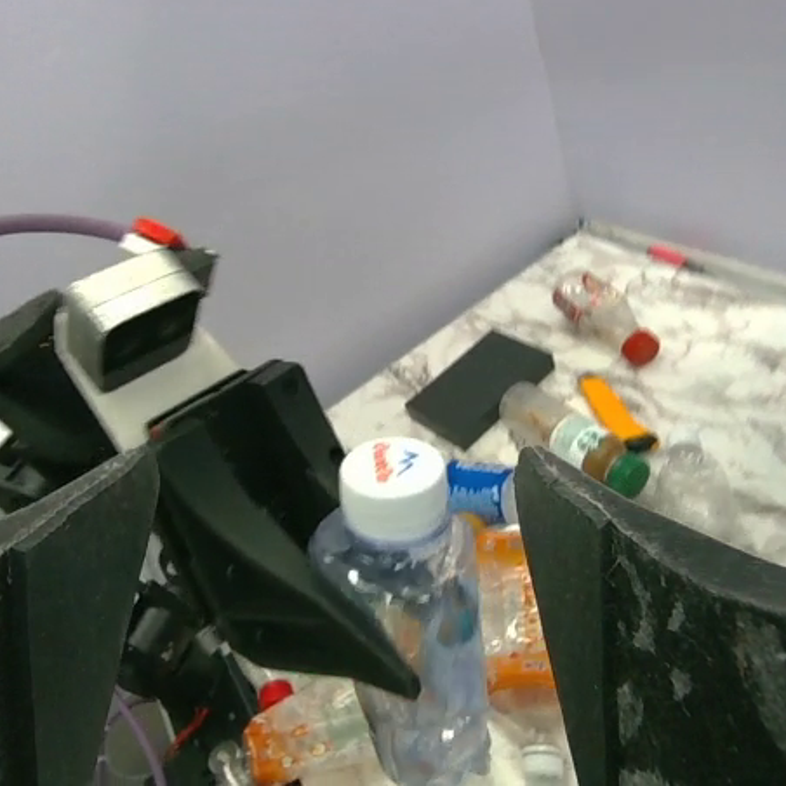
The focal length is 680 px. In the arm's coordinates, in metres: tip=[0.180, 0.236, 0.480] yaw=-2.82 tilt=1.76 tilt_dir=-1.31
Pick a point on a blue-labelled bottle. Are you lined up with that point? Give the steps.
Blue-labelled bottle: at (392, 546)
Spot straight below the gripper: (486, 732)
Error right in the image ~ -0.005 m
Error up in the image ~ 0.021 m
Image right, in the arm's axes = (cos(yaw), sin(yaw)) = (cos(-2.82), sin(-2.82)) = (-0.949, -0.316)
Image up, in the arm's axes = (-sin(yaw), cos(yaw)) = (0.316, -0.949)
Move = error right * image right + error up * image up = -0.005 * (-0.949, -0.316) + 0.021 * (0.316, -0.949) = (0.011, -0.018) m
New position = tip + move = (0.180, 0.236) + (0.011, -0.018) = (0.191, 0.218) m
Length of the move = sqrt(0.011**2 + (-0.018)**2) = 0.021 m
Lined up (within 0.02 m)? 0.021 >= 0.02, so no
